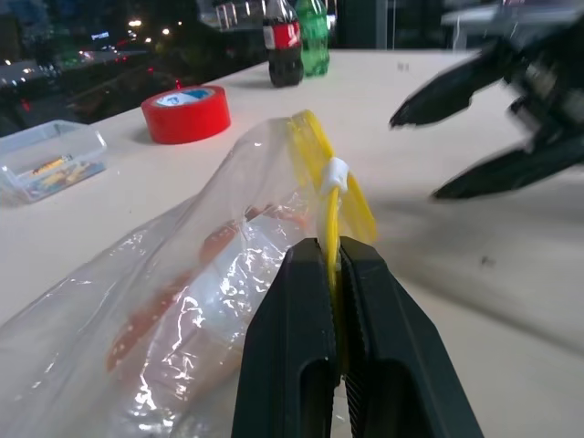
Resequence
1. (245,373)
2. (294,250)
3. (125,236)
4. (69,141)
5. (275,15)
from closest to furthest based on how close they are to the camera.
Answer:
(245,373) → (294,250) → (125,236) → (69,141) → (275,15)

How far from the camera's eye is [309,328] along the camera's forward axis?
6.2cm

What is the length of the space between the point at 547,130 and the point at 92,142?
0.421 meters

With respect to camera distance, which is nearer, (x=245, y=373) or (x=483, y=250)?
(x=245, y=373)

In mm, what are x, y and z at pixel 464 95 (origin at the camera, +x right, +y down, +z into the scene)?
(97, -73, 203)

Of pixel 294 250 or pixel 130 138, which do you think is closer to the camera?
pixel 294 250

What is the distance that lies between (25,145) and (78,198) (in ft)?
0.492

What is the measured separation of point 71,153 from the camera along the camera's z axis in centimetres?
43.2

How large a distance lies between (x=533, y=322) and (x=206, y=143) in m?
0.380

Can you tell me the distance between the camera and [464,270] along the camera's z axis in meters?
0.199

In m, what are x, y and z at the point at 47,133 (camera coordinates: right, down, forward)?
(-0.296, -0.109, 0.430)

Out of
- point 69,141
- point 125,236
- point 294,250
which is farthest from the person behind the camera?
point 69,141

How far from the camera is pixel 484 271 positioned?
197 millimetres

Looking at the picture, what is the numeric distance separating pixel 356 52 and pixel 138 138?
0.536 metres

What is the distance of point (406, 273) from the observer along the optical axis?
0.662 ft

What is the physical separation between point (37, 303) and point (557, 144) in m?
0.298

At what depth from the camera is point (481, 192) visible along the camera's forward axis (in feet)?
0.567

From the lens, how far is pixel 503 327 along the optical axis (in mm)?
167

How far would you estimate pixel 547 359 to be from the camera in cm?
15.1

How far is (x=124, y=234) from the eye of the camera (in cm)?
27.6

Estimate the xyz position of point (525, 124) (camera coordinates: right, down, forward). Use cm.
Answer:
(13.0, -5.6, 19.9)

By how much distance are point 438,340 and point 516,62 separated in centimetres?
19.1

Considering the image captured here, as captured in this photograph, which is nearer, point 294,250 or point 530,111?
point 294,250
